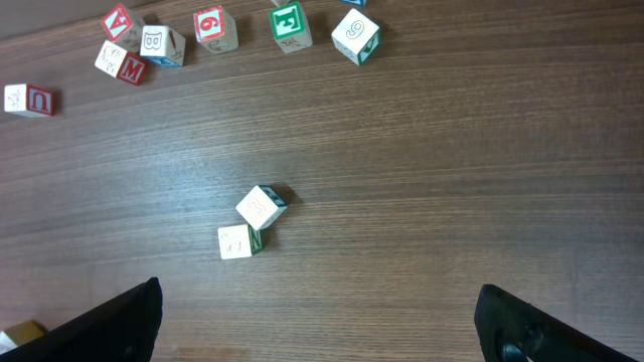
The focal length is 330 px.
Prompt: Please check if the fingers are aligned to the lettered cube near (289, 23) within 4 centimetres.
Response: no

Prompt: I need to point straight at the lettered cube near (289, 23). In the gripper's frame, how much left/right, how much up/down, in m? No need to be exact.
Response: To line the gripper up with the lettered cube near (289, 23) in its own frame, it should move 0.03 metres to the left and 0.08 metres up.

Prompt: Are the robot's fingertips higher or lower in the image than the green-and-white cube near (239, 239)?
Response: The robot's fingertips are lower in the image.

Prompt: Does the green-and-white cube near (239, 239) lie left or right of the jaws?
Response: Left for the green-and-white cube near (239, 239).

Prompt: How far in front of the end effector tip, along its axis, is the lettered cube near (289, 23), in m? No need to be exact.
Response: Still 0.25 metres.

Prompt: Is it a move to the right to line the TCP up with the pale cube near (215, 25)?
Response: no

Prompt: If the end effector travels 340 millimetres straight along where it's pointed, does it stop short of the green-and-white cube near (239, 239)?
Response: no

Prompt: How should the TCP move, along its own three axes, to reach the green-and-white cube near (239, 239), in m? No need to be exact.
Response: It's 0.07 metres to the left, 0.10 metres down and 0.18 metres forward.

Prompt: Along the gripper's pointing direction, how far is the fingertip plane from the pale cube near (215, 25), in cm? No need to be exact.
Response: Approx. 27 centimetres.

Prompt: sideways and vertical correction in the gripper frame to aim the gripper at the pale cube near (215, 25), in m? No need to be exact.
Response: To line the gripper up with the pale cube near (215, 25) in its own frame, it should move 0.10 metres to the left and 0.08 metres up.

